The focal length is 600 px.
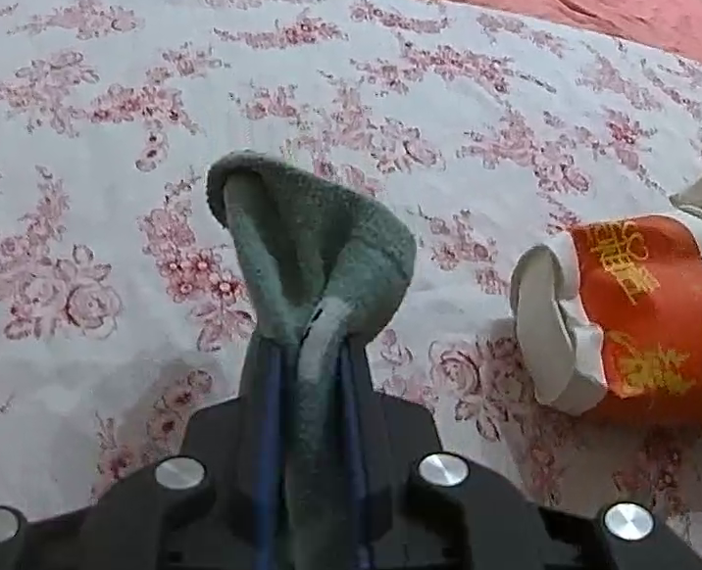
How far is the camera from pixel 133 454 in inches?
5.55

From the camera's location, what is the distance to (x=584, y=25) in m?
1.041

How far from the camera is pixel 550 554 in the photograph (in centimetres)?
7.0

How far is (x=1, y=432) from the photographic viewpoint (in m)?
0.133

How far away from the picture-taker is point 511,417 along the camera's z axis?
172 millimetres

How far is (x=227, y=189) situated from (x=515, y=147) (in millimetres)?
170

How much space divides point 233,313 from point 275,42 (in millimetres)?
162

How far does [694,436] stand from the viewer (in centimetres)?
18.1

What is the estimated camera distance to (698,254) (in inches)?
7.10

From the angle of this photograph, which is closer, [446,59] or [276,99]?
[276,99]

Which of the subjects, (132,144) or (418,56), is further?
(418,56)

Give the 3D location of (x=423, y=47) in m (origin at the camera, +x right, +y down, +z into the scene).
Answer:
(0.040, -0.126, 0.305)

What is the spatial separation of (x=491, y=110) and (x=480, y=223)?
84 millimetres

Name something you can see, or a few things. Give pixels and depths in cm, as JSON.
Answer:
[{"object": "soft grey-green cloth", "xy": [316, 261], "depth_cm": 13.0}]

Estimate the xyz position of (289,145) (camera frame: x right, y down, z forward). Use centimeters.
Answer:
(-2.4, -5.4, 22.8)

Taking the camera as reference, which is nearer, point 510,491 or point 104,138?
point 510,491

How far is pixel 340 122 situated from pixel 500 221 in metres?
0.078

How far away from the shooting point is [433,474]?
3.05 inches
